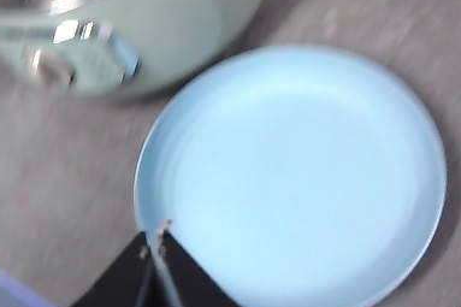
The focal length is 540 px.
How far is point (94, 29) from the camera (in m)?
0.356
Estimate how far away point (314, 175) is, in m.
0.368
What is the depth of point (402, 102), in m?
0.354
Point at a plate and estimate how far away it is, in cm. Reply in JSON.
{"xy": [293, 166], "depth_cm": 37.6}
